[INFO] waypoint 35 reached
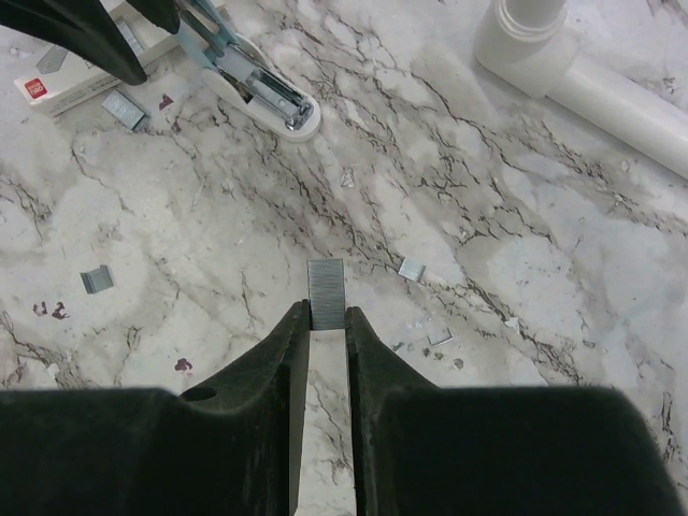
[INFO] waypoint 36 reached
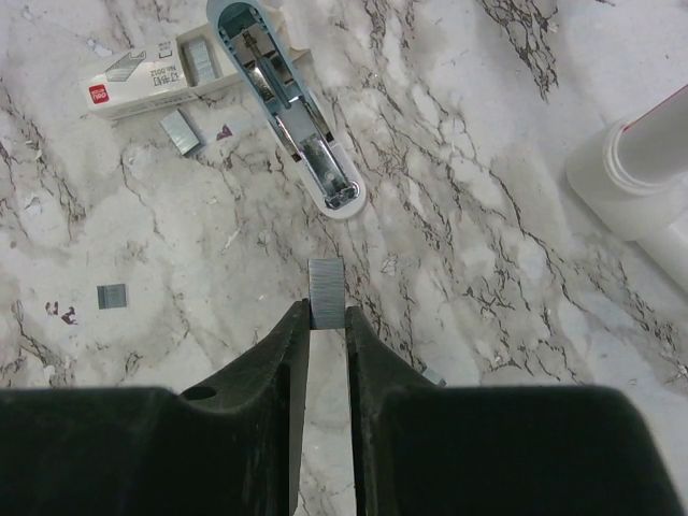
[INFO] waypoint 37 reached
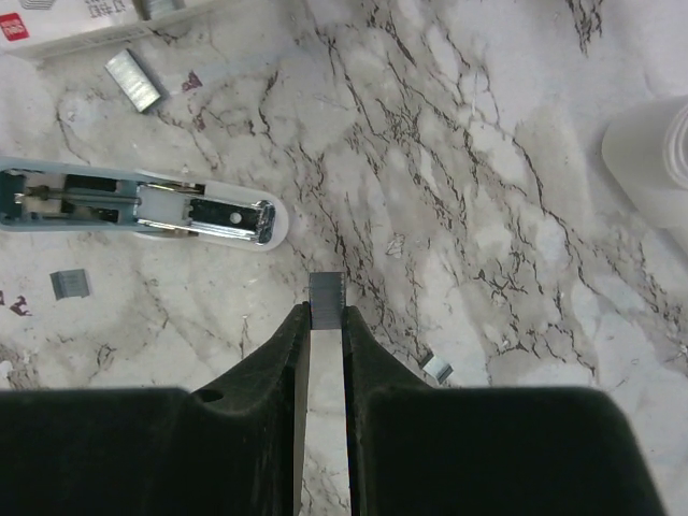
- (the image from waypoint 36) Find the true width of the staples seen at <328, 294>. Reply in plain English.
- To fit around the staples seen at <328, 294>, the fingers should spread 0.012 metres.
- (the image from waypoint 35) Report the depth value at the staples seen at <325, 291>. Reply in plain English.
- Measured from the camera, the staples seen at <325, 291> is 0.148 metres away.
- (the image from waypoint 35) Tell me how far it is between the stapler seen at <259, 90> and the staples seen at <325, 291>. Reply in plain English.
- The 3D distance between the stapler seen at <259, 90> and the staples seen at <325, 291> comes to 0.136 metres.
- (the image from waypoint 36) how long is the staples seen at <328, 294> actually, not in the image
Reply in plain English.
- Physically, the staples seen at <328, 294> is about 0.025 metres in length.
